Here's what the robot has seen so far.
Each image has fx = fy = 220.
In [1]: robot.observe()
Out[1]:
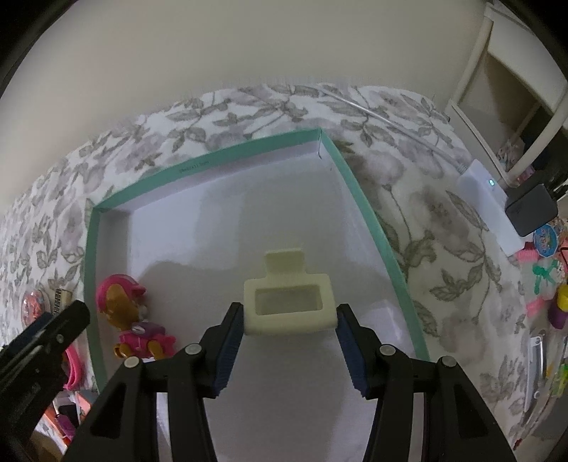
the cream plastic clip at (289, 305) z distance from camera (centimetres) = 11.5
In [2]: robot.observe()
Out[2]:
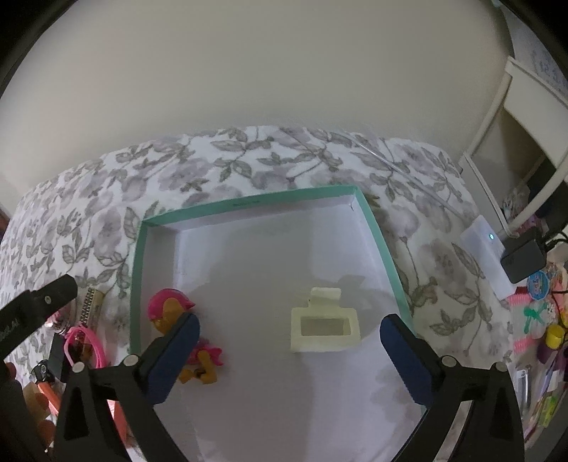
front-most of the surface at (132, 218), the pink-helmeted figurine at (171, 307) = pink-helmeted figurine at (171, 307)
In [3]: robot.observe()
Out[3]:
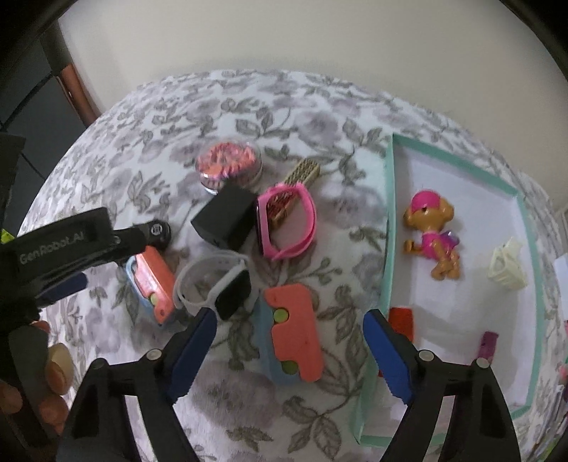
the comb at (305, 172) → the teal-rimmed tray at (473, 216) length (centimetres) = 20.4
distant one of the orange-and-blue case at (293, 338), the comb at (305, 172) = comb
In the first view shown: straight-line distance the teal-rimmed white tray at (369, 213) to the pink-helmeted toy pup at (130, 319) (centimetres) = 18.0
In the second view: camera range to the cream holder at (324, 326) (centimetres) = 15.0
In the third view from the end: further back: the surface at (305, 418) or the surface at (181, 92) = surface at (181, 92)
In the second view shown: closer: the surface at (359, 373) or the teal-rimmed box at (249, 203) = surface at (359, 373)
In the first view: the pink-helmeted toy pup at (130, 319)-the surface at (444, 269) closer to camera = pink-helmeted toy pup at (130, 319)
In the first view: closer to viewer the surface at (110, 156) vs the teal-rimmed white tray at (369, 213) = teal-rimmed white tray at (369, 213)
